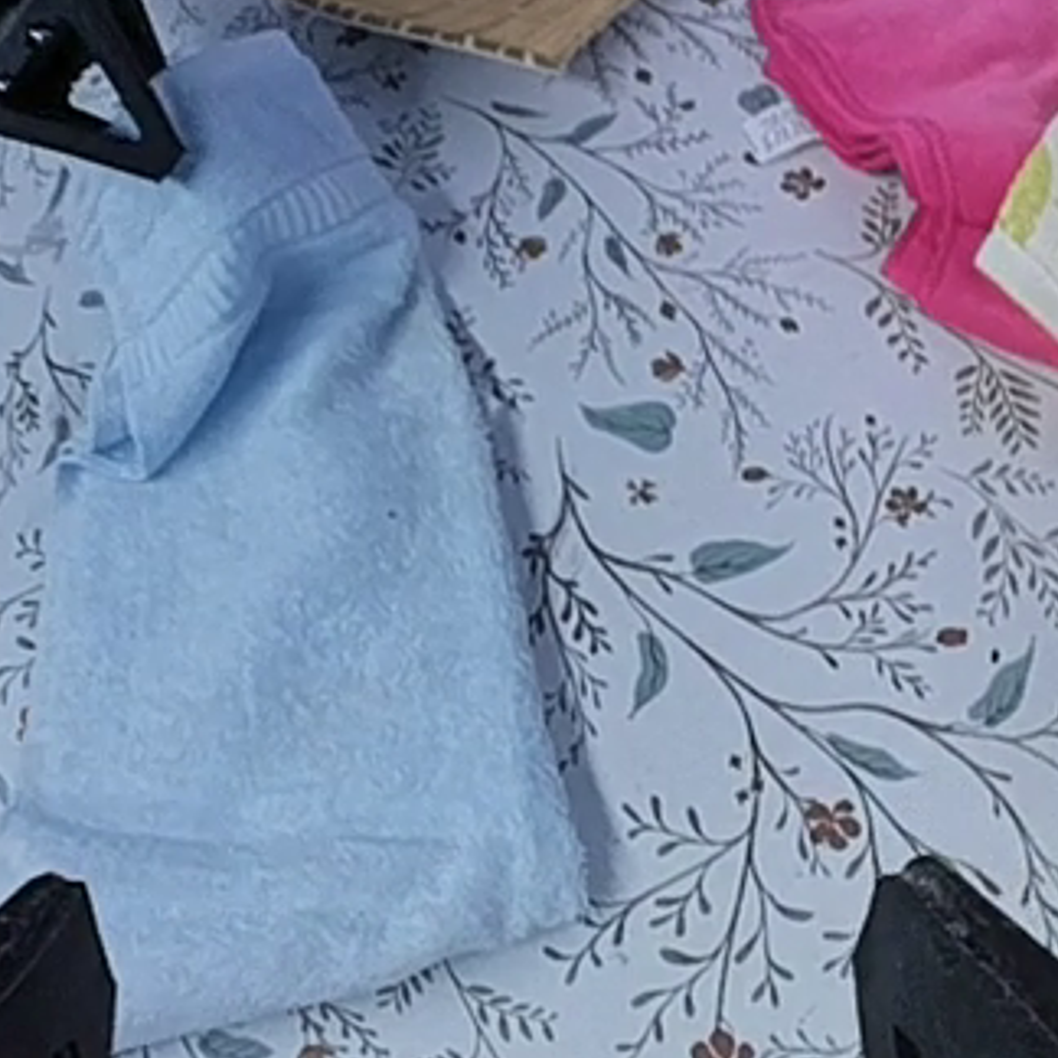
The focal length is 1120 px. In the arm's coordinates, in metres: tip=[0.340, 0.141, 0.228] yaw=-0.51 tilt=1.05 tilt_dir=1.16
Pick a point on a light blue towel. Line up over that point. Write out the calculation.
Light blue towel: pixel (292, 778)
Spot straight below the gripper: (634, 1000)
Error right in the image ≈ -0.101 m
Error up in the image ≈ 0.073 m
Image right, in the arm's axes = (cos(yaw), sin(yaw)) = (cos(-0.51), sin(-0.51)) = (0.873, -0.488)
Image up, in the arm's axes = (-sin(yaw), cos(yaw)) = (0.488, 0.873)
Move = error right × image right + error up × image up = -0.101 × (0.873, -0.488) + 0.073 × (0.488, 0.873) = (-0.053, 0.113) m
Target = tip + move = (0.340, 0.141) + (-0.053, 0.113) = (0.287, 0.254) m
Distance to move = √((-0.053)² + 0.113²) = 0.125 m
Lined up before the move (within 0.02 m)? 0.125 ≥ 0.02, so no
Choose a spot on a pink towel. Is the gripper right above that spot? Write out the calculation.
Pink towel: pixel (932, 70)
Spot straight below the gripper: (634, 1000)
Error right in the image ≈ 0.155 m
Error up in the image ≈ 0.317 m
Image right, in the arm's axes = (cos(yaw), sin(yaw)) = (cos(-0.51), sin(-0.51)) = (0.873, -0.488)
Image up, in the arm's axes = (-sin(yaw), cos(yaw)) = (0.488, 0.873)
Move = error right × image right + error up × image up = 0.155 × (0.873, -0.488) + 0.317 × (0.488, 0.873) = (0.290, 0.201) m
Target = tip + move = (0.340, 0.141) + (0.290, 0.201) = (0.630, 0.342) m
Distance to move = √(0.290² + 0.201²) = 0.353 m
Lined up (within 0.02 m)? 0.353 ≥ 0.02, so no
